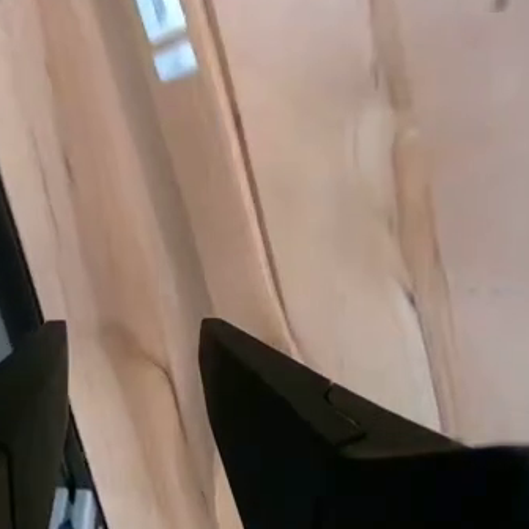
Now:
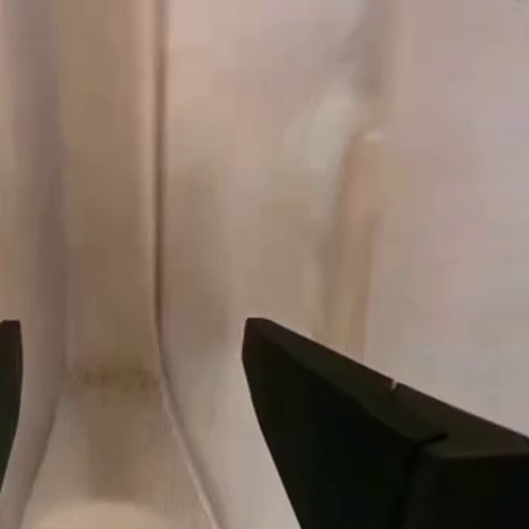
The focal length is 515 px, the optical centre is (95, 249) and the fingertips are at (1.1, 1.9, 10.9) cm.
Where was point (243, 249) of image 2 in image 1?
[331, 236]
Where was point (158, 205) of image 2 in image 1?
[259, 219]
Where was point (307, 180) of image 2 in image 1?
[367, 174]
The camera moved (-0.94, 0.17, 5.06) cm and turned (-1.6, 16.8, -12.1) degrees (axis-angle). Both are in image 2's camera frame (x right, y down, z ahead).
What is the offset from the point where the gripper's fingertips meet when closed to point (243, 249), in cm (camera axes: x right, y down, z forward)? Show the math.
Match in image 1: (331, 236)
Lens distortion: small
Corrected for the turn = (331, 236) rotated by (1.6, -16.8, 12.1) degrees = (166, 254)
Parallax in x = 166 − 243 = -77 px
Pixels from centre = 166 − 95 = 71 px
Depth = (focal length × move right − pixels from centre × move ahead) ÷ parallax = (515 × (-0.94) − 71 × 5.06) ÷ (-77) = (-484.1 − 359.26) ÷ (-77) = -843.36 ÷ (-77) = 11.0 cm
Right of the camera = (x − centre x) × depth ÷ focal length = (243 − 95) × 11.0 ÷ 515 = 3.2 cm
Down from the camera = (y − centre y) × depth ÷ focal length = (249 − 249) × 11.0 ÷ 515 = 0.0 cm
From the fingertips = (right, down, depth) − fingertips = (3.2, 0.0, 11.0) − (1.1, 1.9, 10.9) = (2.1, -1.9, 0.1) cm
Between the fingers? maybe
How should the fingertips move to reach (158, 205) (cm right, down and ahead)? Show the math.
Match in image 1: (259, 219)
Lens distortion: small
Corrected for the turn = (259, 219) rotated by (1.6, -16.8, 12.1) degrees = (108, 224)
Parallax in x = 108 − 158 = -50 px
Pixels from centre = 108 − 95 = 13 px
Depth = (focal length × move right − pixels from centre × move ahead) ÷ parallax = (515 × (-0.94) − 13 × 5.06) ÷ (-50) = (-484.1 − 65.78) ÷ (-50) = -549.88 ÷ (-50) = 11.0 cm
Right of the camera = (x − centre x) × depth ÷ focal length = (158 − 95) × 11.0 ÷ 515 = 1.3 cm
Down from the camera = (y − centre y) × depth ÷ focal length = (205 − 249) × 11.0 ÷ 515 = -0.9 cm
From the fingertips = (right, down, depth) − fingertips = (1.3, -0.9, 11.0) − (1.1, 1.9, 10.9) = (0.2, -2.8, 0.1) cm
Between the fingers? no
